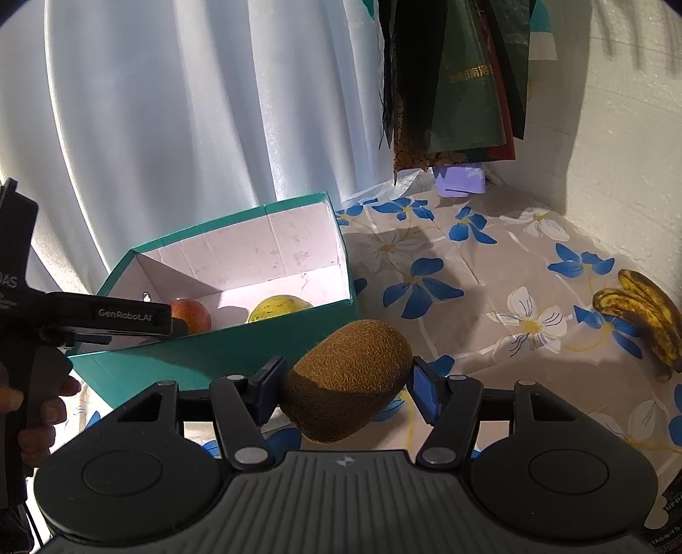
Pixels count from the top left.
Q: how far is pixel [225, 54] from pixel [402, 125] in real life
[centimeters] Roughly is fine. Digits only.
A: 30
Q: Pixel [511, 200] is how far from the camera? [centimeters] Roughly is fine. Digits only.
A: 49
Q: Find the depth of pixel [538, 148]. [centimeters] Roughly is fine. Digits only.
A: 42
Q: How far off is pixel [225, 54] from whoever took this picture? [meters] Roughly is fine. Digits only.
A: 0.37
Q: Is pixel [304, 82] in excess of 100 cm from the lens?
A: No.
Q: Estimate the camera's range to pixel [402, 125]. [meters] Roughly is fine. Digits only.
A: 0.34
